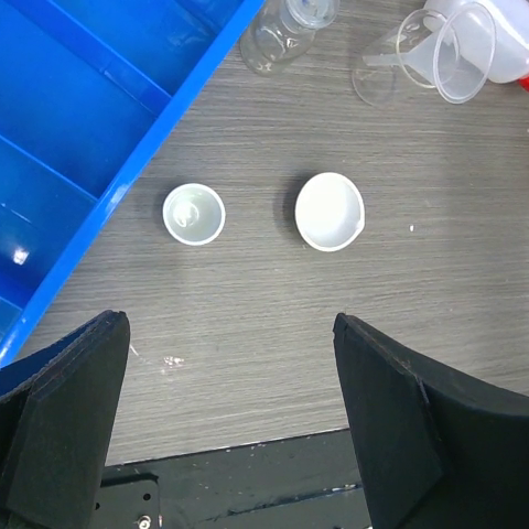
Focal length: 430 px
After spinning the image half a turn, is the white squeeze bottle near (524,60) on the right-hand side?
no

Starting from the centre of the picture, which direction leads toward the blue bin near (32,107), left or right?
left

